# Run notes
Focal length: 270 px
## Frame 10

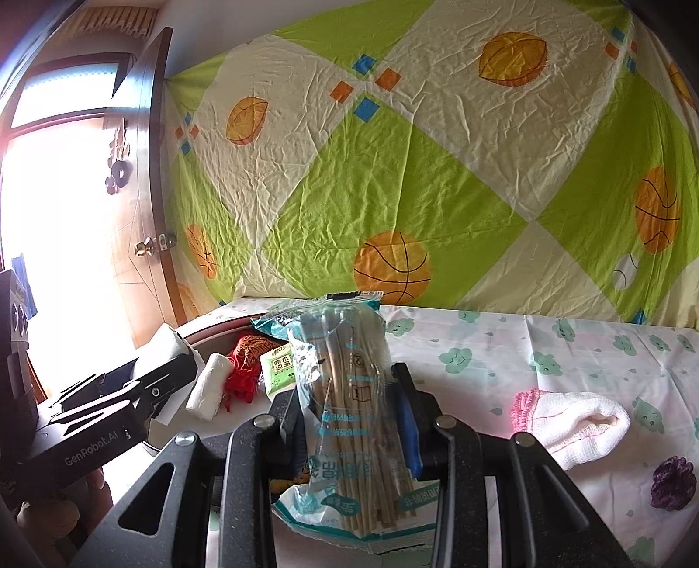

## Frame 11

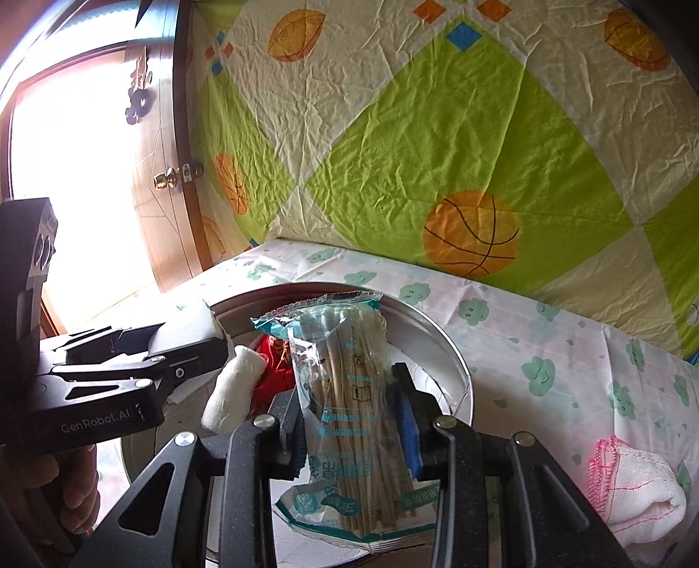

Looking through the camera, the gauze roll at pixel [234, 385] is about one hundred ninety-three millimetres away.
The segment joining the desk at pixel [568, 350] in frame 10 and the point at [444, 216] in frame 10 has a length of two hundred eighty-three millimetres.
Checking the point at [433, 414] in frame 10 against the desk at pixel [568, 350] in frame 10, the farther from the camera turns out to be the desk at pixel [568, 350] in frame 10.
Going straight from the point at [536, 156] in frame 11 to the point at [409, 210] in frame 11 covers two hundred six millimetres.
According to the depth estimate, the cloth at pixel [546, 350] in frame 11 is two hundred sixty-one millimetres from the camera.
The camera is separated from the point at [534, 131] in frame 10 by two hundred seventy-eight millimetres.
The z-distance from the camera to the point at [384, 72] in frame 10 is three hundred thirty-four millimetres.
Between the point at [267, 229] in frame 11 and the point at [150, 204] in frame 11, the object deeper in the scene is the point at [150, 204] in frame 11.
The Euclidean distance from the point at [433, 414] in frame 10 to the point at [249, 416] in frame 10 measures two hundred thirty-five millimetres.
